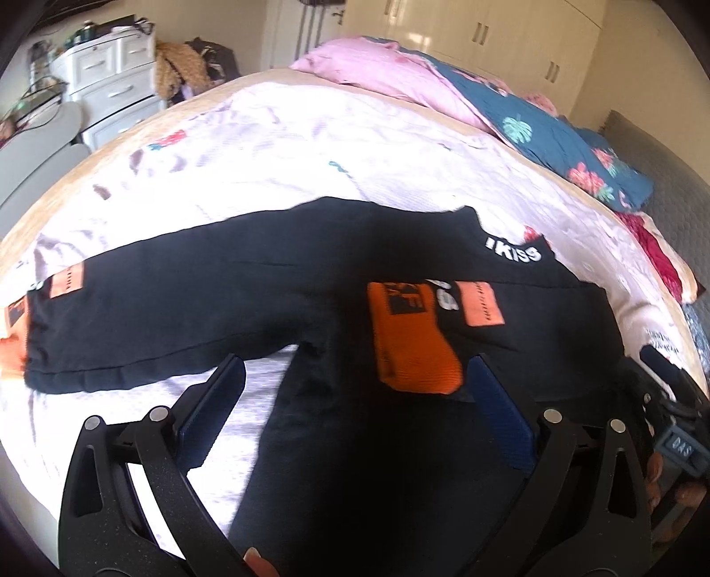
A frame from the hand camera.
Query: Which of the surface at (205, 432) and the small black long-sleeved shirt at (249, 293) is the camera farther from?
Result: small black long-sleeved shirt at (249, 293)
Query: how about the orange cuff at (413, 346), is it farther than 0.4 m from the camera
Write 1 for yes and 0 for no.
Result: 0
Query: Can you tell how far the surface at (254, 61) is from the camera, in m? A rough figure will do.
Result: 2.20
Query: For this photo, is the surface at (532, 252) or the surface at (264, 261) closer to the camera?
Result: surface at (264, 261)
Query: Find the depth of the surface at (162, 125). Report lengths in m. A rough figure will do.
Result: 0.37
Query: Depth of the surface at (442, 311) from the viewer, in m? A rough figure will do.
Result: 0.21
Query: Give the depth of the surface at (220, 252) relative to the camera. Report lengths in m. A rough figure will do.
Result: 0.19
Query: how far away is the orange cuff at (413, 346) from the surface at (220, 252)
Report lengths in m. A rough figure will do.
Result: 0.16
